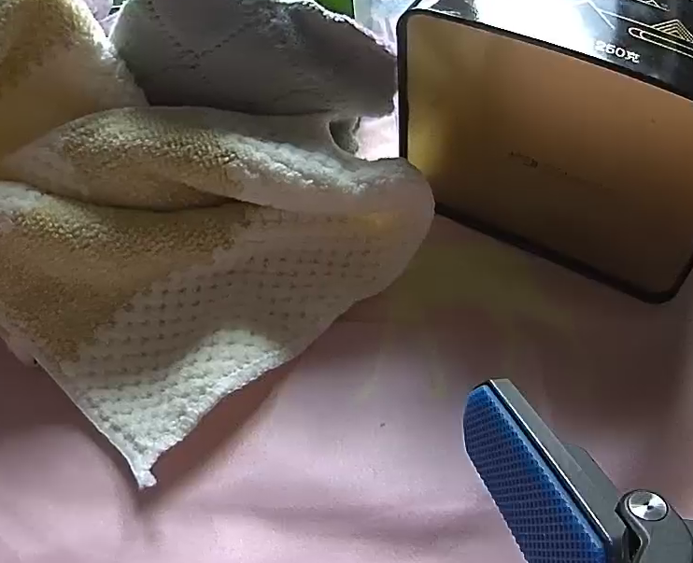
- Please determine whether the grey cloth at (238,45) is closer to the camera than the spot at pixel (666,51).
- no
- What's the distance from my viewpoint to the spot at pixel (204,241)? A rough figure will do.
- 197 millimeters
- Where along the depth axis is the spot at pixel (260,387), counting from the camera? A rough figure will do.
- 196 millimeters
- The grey cloth at (238,45) to the spot at pixel (77,126), how far? A rough figure will do.
- 65 millimeters
- What distance is the spot at pixel (351,86) from the camera at? A rough figure will do.
- 210 millimeters
- the camera and the spot at pixel (308,71) more than 90 millimeters apart?
- yes
- What's the distance between the spot at pixel (666,51) and the spot at pixel (260,387)? A rough figure will do.
- 174 millimeters
